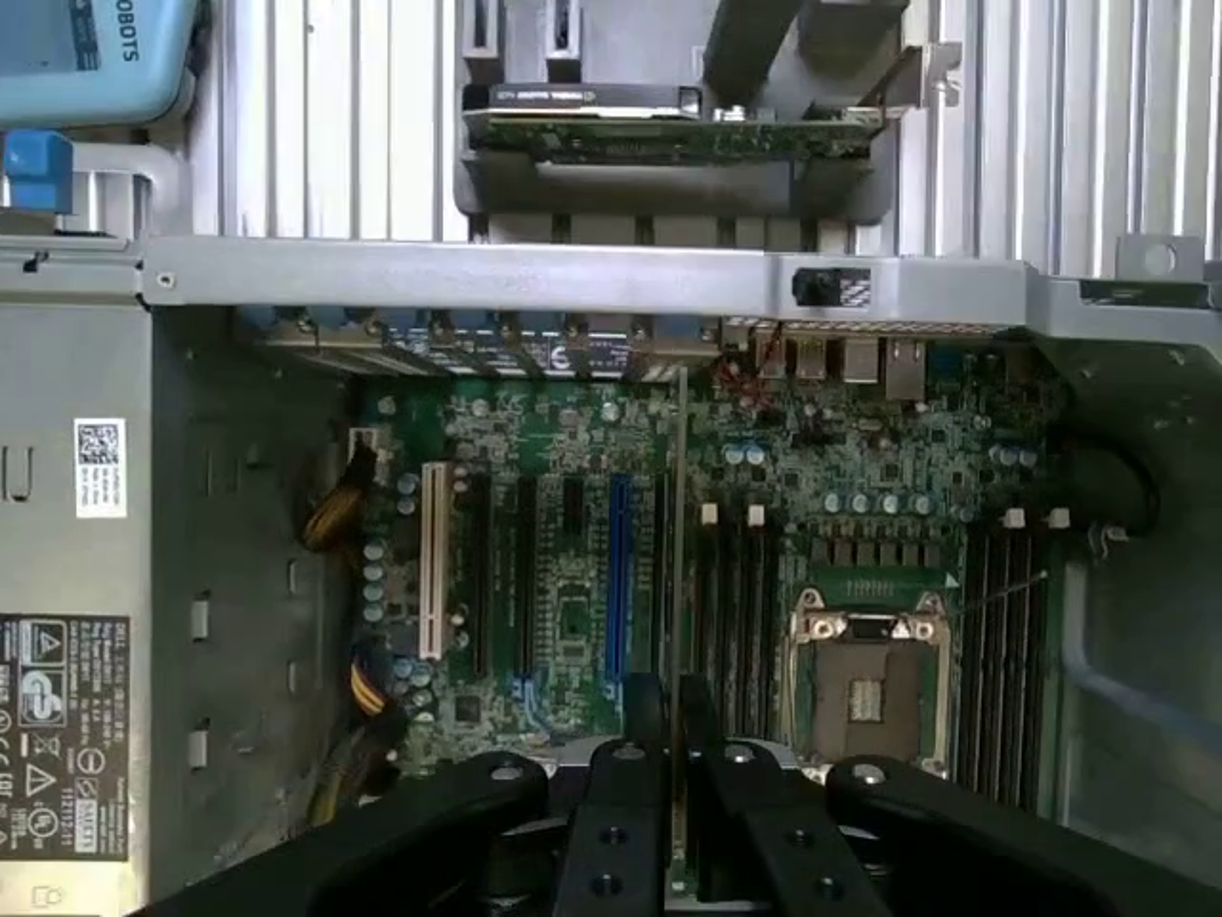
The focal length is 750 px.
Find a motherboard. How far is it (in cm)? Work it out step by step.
Position in the image: (524, 514)
Endpoints: (359, 563), (967, 554)
Size in pixels = √((967 − 359)² + (563 − 554)²) = 608 px
Physical size ≈ 27.7 cm
Distance = focal length × physical size ÷ size in pixels = 750 × 27.7 ÷ 608 = 34.2 cm
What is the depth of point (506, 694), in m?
0.343
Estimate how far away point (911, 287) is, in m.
0.190
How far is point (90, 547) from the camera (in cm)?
19.1
